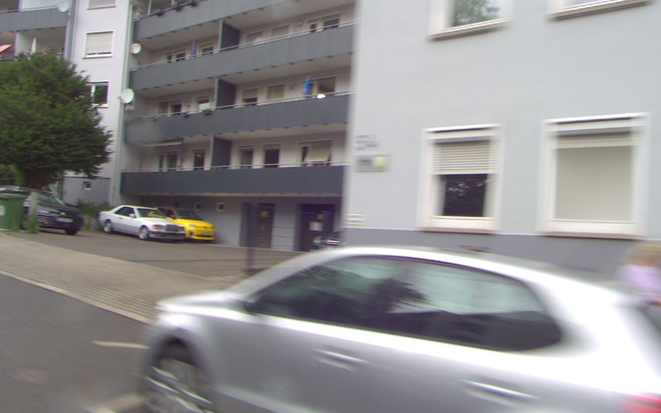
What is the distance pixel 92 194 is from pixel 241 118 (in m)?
11.1

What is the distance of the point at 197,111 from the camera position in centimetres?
2806

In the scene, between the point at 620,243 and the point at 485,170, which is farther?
the point at 485,170

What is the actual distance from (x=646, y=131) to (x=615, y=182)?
503 cm

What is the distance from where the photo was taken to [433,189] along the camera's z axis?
762cm

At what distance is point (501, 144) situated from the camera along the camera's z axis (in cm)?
684

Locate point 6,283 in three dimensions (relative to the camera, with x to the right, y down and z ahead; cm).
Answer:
(-516, 121, 852)

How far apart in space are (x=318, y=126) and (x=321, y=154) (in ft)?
5.05

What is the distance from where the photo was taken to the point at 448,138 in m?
7.43

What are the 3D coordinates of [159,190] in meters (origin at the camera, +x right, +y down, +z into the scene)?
(-8.76, -0.78, 26.88)

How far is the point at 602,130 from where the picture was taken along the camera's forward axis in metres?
6.13

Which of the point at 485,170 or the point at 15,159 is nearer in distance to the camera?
the point at 485,170

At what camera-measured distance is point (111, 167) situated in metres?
28.8

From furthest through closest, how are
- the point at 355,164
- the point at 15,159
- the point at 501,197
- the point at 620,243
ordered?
the point at 15,159, the point at 355,164, the point at 501,197, the point at 620,243

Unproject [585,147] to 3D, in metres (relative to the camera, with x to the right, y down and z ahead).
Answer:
(3.38, -0.75, 6.34)

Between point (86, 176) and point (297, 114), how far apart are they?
11.4 meters

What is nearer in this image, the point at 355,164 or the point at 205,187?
the point at 355,164

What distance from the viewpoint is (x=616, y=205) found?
10191 millimetres

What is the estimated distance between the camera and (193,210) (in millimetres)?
27343

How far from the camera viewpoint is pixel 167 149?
95.4ft

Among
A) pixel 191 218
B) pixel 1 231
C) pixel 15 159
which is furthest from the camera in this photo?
pixel 191 218

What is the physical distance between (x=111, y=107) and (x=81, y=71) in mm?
3100

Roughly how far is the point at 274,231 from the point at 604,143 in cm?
1899
